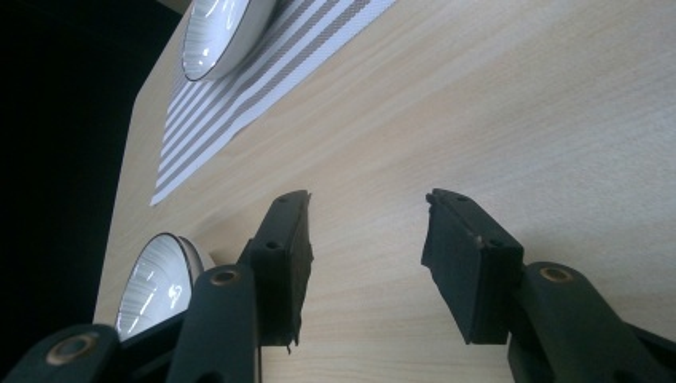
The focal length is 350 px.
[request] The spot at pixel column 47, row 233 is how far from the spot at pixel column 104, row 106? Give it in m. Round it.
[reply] Just about 0.52 m.
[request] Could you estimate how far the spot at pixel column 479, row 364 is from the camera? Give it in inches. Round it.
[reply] Its depth is about 5 in.
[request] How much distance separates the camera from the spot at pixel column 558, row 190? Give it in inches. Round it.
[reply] The depth is 4 in.
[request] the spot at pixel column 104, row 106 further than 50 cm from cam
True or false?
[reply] true
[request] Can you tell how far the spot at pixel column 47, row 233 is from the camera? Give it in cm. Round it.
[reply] Roughly 114 cm.
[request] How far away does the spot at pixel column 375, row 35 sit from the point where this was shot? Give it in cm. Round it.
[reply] Around 19 cm.
